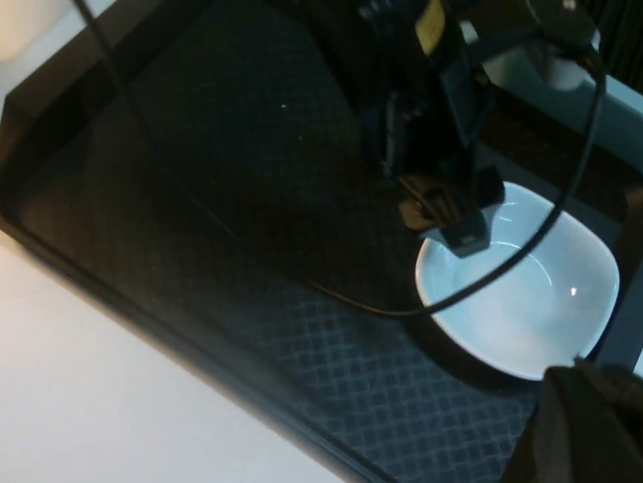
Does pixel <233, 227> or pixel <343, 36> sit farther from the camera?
The more distant is pixel <233, 227>.
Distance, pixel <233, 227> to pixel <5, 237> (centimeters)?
About 14.3 cm.
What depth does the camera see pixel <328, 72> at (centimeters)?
Somewhere near 47.3 cm.
